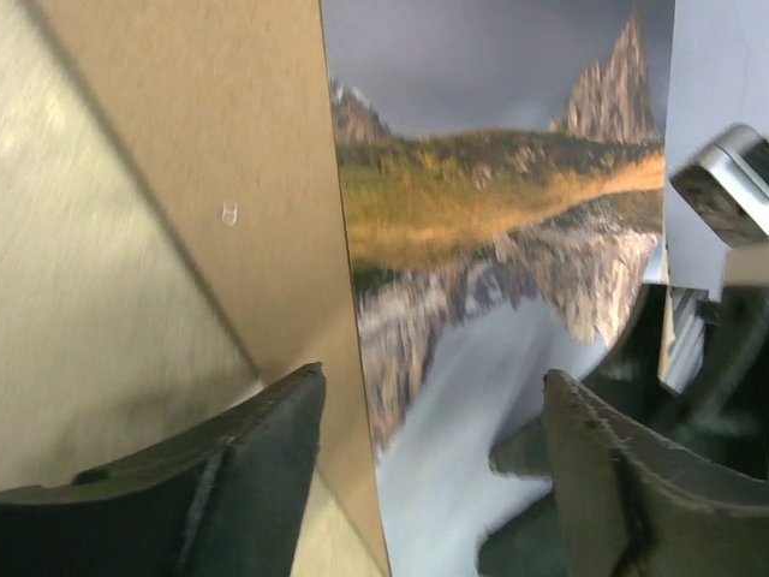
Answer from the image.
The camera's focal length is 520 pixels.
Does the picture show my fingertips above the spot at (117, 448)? Yes
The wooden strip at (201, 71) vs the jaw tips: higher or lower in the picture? Higher
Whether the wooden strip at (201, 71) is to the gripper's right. No
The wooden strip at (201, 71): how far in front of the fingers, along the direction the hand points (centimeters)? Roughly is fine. 4cm
